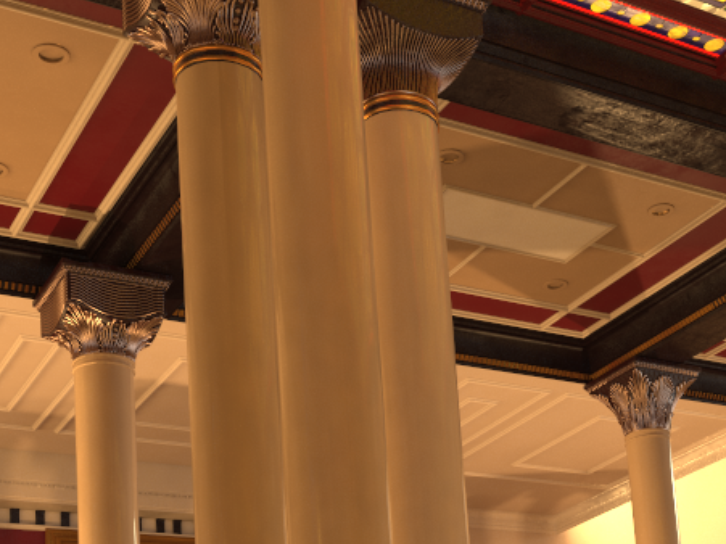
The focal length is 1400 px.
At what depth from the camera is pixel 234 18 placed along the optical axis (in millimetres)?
6193

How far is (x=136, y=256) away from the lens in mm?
9030

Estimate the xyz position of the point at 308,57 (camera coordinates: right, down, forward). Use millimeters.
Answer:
(-190, -708, 5258)

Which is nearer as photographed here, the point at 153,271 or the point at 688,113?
the point at 688,113

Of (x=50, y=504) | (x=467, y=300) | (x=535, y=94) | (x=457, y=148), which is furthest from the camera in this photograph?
(x=50, y=504)

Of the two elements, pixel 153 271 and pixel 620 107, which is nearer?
pixel 620 107

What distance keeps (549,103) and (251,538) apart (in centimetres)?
322

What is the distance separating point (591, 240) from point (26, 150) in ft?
11.8

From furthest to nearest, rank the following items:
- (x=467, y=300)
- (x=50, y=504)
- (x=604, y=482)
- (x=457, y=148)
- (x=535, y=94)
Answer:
(x=604, y=482)
(x=50, y=504)
(x=467, y=300)
(x=457, y=148)
(x=535, y=94)

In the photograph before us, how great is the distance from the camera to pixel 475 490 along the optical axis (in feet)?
49.8

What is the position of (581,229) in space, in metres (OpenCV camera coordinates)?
(1.42, -0.29, 9.50)

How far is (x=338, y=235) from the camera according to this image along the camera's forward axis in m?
4.99

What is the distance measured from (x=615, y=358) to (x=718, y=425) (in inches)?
126

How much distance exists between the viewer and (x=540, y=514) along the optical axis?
16222 mm

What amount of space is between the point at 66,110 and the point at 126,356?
5.26 ft

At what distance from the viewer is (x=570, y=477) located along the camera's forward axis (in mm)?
14940

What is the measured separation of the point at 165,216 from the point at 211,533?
357 cm

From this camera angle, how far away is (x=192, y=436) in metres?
5.57

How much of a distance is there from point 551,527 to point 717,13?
9.83 m

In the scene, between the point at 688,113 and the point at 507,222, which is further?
the point at 507,222

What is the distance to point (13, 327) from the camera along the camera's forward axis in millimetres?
10764

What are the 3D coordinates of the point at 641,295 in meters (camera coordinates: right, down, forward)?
(2.03, 0.14, 10.47)

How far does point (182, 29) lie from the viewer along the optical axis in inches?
244
